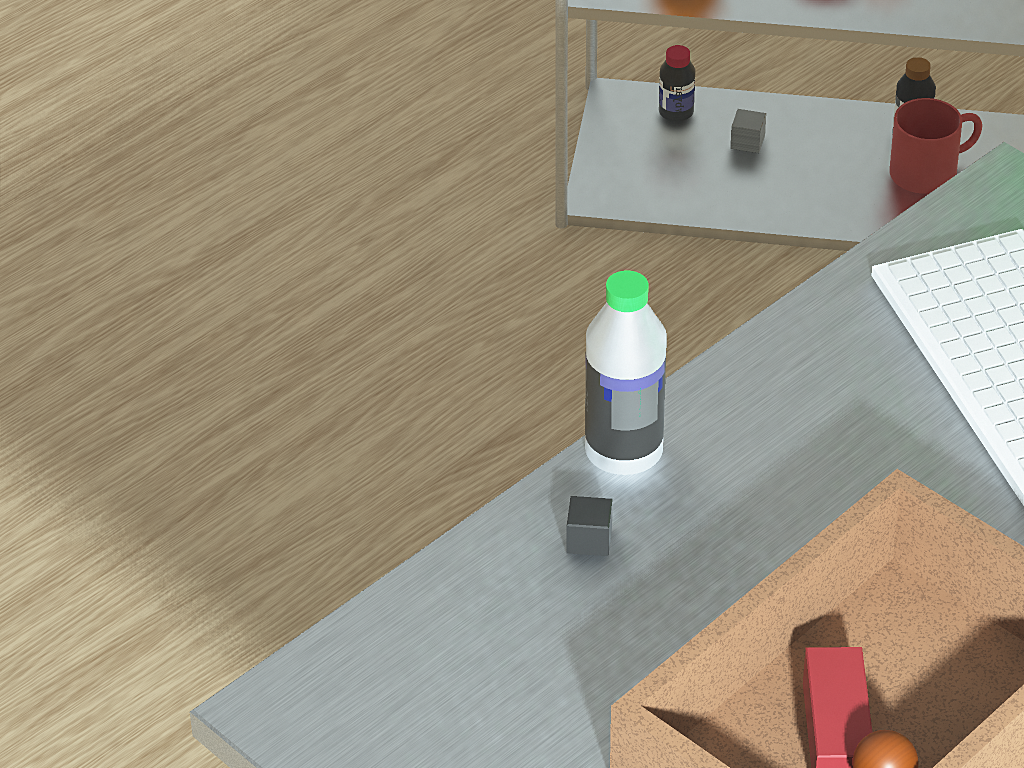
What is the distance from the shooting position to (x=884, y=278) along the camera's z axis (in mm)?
2509

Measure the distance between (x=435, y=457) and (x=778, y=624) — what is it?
4.863ft

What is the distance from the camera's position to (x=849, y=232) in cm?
392.3

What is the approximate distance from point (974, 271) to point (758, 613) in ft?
1.476

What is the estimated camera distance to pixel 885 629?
2.258 metres

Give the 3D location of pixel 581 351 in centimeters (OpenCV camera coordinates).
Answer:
(8.2, -3.8, 379.8)

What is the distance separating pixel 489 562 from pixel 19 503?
1418mm

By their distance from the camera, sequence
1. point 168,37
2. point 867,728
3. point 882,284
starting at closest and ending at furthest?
point 867,728 < point 882,284 < point 168,37

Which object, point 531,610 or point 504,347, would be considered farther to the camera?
point 504,347

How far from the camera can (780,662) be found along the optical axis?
223.7cm

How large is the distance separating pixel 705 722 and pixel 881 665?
5.28 inches

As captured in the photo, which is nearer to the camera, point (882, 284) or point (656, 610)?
point (656, 610)

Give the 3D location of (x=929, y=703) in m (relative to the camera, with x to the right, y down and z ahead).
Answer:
(0.286, 0.219, 2.209)

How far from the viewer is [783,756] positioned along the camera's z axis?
2176mm

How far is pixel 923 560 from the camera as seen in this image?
89.89 inches

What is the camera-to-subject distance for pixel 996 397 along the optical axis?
2.407 m

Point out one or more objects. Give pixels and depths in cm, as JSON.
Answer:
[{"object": "bottle", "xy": [625, 379], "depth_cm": 230.9}]

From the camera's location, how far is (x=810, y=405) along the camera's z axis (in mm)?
2427
